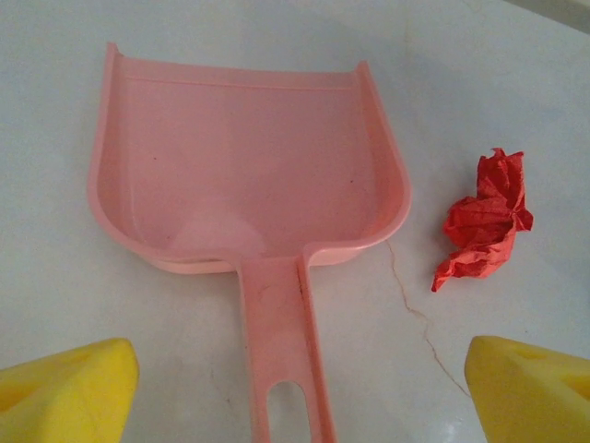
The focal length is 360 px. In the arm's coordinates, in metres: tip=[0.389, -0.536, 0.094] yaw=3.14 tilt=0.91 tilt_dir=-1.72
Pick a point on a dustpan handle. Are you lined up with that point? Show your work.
Dustpan handle: at (279, 322)
Going straight down, the gripper lands at: (283, 365)
Gap right in the image ≈ -0.001 m
Gap up in the image ≈ 0.014 m
Image right, in the arm's axes = (cos(yaw), sin(yaw)) = (cos(3.14), sin(3.14)) = (-1.000, 0.002)
Image up, in the arm's axes = (-sin(yaw), cos(yaw)) = (-0.002, -1.000)
Move = gap right * image right + gap up * image up = -0.001 * (-1.000, 0.002) + 0.014 * (-0.002, -1.000) = (0.001, -0.014) m
Goal = tip + move = (0.389, -0.536) + (0.001, -0.014) = (0.390, -0.550) m
Length of the move = sqrt(0.001^2 + (-0.014)^2) = 0.014 m
Lined up (within 0.02 m)? 0.014 < 0.02, so yes
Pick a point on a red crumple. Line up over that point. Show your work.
Red crumple: at (484, 221)
Going straight down, the gripper lands at: (283, 365)
Gap right in the image ≈ 0.099 m
Gap up in the image ≈ 0.065 m
Image right, in the arm's axes = (cos(yaw), sin(yaw)) = (cos(3.14), sin(3.14)) = (-1.000, 0.002)
Image up, in the arm's axes = (-sin(yaw), cos(yaw)) = (-0.002, -1.000)
Move = gap right * image right + gap up * image up = 0.099 * (-1.000, 0.002) + 0.065 * (-0.002, -1.000) = (-0.099, -0.065) m
Goal = tip + move = (0.389, -0.536) + (-0.099, -0.065) = (0.290, -0.601) m
Length of the move = sqrt((-0.099)^2 + (-0.065)^2) = 0.118 m
Lined up already (within 0.02 m)? 0.118 >= 0.02, so no
